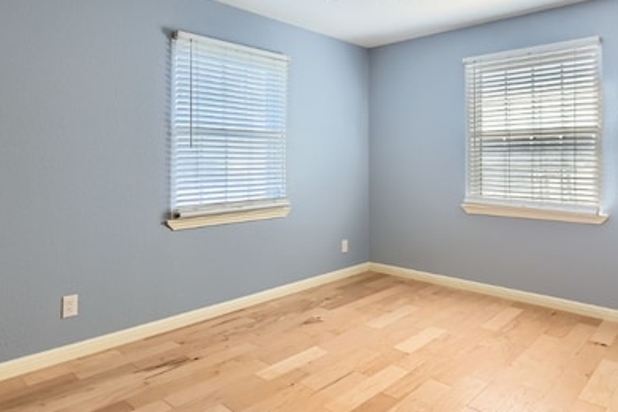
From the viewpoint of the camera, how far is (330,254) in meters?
4.20

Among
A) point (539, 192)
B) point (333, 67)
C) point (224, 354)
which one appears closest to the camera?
point (224, 354)

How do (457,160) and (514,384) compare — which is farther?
(457,160)

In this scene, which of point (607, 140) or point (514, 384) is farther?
point (607, 140)

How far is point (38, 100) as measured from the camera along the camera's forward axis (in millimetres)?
2418

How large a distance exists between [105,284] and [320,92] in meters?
2.37

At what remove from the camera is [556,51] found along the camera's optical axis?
3.13 meters

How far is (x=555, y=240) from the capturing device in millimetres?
3313

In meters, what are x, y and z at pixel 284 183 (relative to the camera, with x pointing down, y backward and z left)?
(-0.21, -3.71, 0.20)

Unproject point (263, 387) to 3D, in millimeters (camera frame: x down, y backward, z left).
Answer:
(901, -2289, 223)

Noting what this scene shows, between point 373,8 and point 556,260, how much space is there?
2.40 metres

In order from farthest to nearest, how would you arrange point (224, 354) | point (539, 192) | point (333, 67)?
1. point (333, 67)
2. point (539, 192)
3. point (224, 354)

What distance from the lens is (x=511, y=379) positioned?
7.61ft

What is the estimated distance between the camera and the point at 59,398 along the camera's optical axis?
2.23m

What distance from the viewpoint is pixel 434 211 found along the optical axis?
4.02 metres

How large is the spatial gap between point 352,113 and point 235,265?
1921 mm

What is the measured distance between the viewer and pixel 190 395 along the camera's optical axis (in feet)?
7.31

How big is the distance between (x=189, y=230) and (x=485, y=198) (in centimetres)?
244

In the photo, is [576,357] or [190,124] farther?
[190,124]

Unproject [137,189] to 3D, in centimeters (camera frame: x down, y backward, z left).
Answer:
(-12, -284, 111)

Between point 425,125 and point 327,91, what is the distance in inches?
38.9

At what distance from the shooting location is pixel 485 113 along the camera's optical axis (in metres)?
3.59

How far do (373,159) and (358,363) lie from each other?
2420 mm
